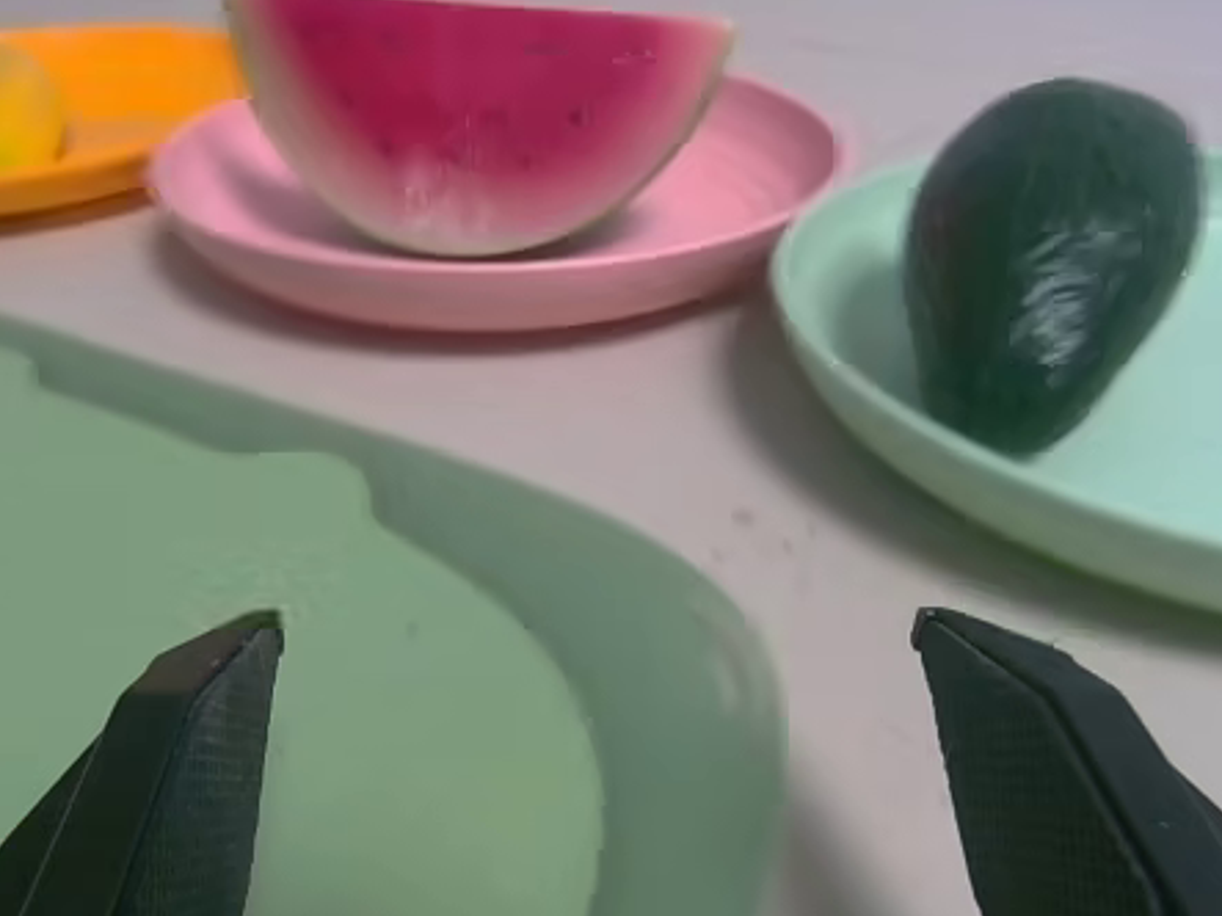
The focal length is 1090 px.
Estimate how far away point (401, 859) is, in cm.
14.5
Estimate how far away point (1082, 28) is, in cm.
46.5
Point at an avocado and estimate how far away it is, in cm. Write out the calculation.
Location: (1060, 211)
Endpoints: (917, 196), (1157, 316)
Size in the image = √((1157 - 917)² + (316 - 196)²) = 268 px
Real size ≈ 4.9 cm
Depth = focal length × real size / size in the image = 1090 × 4.9 / 268 = 19.9 cm
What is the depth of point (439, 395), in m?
0.247
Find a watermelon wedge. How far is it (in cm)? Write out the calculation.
Location: (459, 128)
Endpoints: (257, 112), (681, 145)
Size in the image = √((681 - 257)² + (145 - 112)²) = 425 px
Real size ≈ 10.7 cm
Depth = focal length × real size / size in the image = 1090 × 10.7 / 425 = 27.4 cm
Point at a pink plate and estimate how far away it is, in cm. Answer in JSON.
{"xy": [268, 252], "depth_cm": 25.8}
